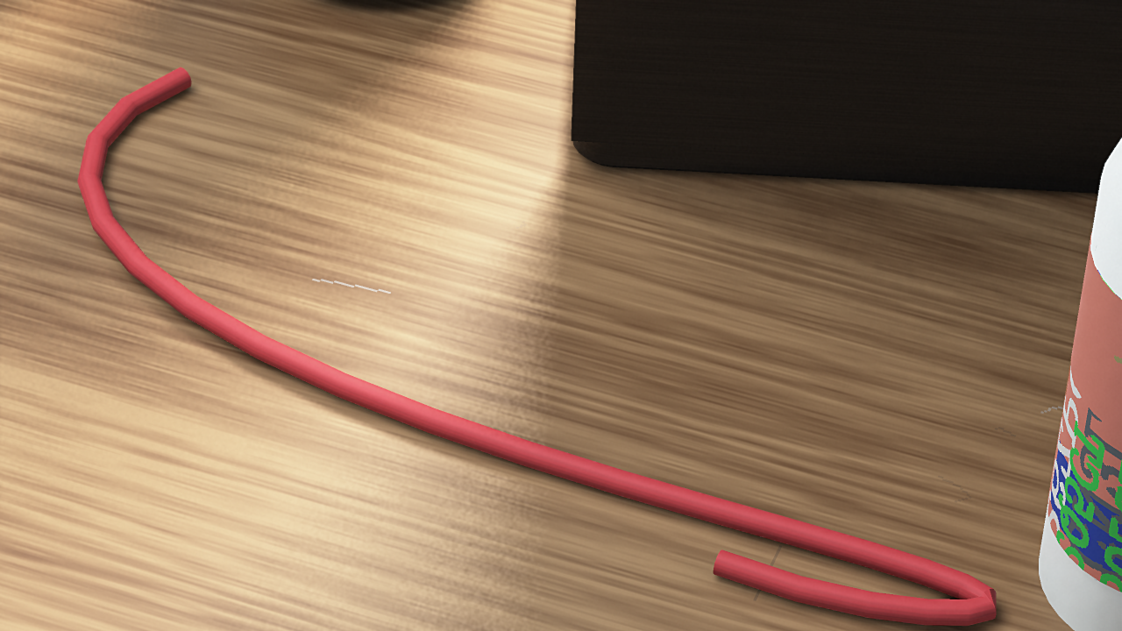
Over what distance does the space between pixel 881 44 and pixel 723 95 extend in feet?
0.112

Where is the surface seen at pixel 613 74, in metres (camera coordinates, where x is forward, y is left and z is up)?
(0.717, -0.010, 0.048)

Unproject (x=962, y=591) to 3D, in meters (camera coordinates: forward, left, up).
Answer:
(0.644, -0.072, -0.049)

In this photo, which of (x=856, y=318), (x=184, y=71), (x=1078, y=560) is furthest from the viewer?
(x=184, y=71)

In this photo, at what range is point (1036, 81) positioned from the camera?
71.3cm

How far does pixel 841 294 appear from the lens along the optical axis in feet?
2.332

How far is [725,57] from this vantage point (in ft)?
2.337

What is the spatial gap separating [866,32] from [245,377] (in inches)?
5.47

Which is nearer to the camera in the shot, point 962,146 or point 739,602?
point 739,602

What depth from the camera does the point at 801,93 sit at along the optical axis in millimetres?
718

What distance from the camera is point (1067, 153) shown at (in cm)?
72.7

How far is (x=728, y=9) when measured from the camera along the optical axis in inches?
27.67

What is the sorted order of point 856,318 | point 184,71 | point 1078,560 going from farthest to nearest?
1. point 184,71
2. point 856,318
3. point 1078,560

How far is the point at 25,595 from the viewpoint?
641mm

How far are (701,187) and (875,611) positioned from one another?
127 millimetres

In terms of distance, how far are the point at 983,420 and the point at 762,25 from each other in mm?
90

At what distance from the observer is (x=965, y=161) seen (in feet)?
2.394

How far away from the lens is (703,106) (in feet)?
2.370

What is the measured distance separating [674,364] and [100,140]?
13.1 centimetres

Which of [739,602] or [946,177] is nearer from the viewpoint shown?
[739,602]

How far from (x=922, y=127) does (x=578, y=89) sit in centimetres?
7.0

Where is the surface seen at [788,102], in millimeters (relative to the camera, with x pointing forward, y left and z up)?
(720, -46, 43)
